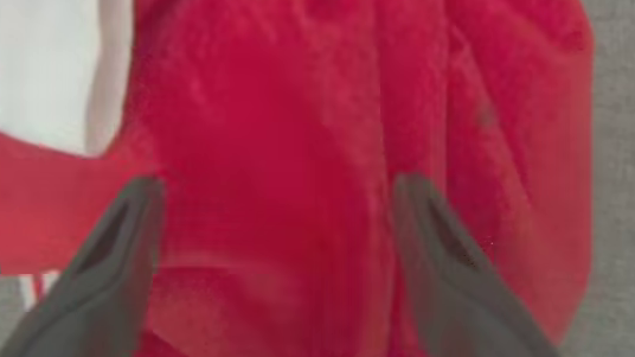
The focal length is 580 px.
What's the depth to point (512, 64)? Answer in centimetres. Somewhere near 13.8 cm.
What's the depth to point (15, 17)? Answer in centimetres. Somewhere near 11.2 cm.
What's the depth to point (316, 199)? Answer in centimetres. Somewhere near 11.9 cm.
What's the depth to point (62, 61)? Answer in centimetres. Somewhere near 11.2 cm.
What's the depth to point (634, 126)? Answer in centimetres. Somewhere near 14.7 cm.
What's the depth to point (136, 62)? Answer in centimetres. Somewhere near 12.4 cm.
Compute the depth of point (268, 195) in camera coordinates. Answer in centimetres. Looks like 12.2 cm.
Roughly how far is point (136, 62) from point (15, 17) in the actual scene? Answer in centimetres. About 2.5 cm apart.
